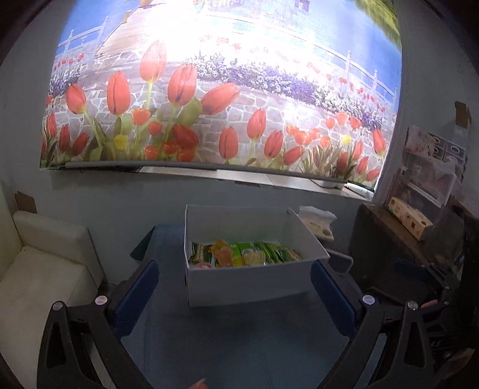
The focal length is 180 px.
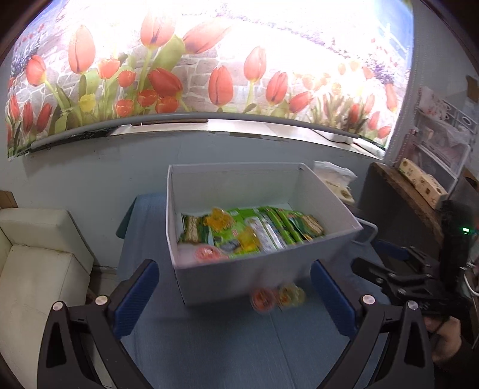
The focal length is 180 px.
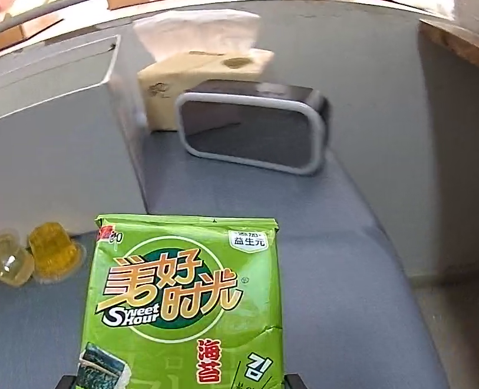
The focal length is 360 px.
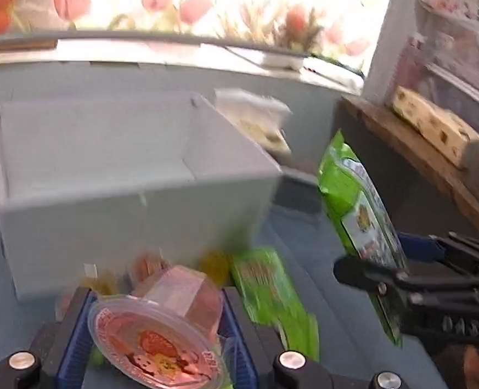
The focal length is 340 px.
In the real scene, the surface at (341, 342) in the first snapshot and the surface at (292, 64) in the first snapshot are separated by 75 cm, point to point.
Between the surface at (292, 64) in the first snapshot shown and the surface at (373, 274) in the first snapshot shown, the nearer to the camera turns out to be the surface at (292, 64) in the first snapshot shown.
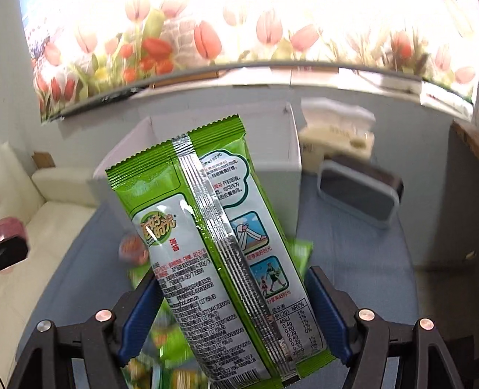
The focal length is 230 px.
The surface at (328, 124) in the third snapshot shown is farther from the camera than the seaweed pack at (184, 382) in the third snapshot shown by 22 cm.
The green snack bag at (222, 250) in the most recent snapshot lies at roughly 9 cm from the camera.
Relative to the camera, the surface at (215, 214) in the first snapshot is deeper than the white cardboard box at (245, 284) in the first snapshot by 15 cm.
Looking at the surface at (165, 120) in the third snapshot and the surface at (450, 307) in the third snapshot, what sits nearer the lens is the surface at (165, 120) in the third snapshot.
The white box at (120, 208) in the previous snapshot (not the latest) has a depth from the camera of 27 cm.
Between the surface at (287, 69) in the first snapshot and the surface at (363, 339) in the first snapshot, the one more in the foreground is the surface at (363, 339) in the first snapshot.
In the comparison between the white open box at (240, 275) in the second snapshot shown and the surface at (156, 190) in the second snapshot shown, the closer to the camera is the white open box at (240, 275) in the second snapshot shown.
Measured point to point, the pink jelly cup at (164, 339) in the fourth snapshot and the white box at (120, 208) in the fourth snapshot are 19 cm apart.
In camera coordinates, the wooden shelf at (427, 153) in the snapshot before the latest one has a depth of 68 cm.
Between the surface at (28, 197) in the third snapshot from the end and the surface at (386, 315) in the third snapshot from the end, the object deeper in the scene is the surface at (28, 197) in the third snapshot from the end.
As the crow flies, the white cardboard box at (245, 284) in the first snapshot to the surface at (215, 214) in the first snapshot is 21 cm.
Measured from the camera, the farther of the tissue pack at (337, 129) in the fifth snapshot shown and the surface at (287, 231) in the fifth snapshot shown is the tissue pack at (337, 129) in the fifth snapshot shown.
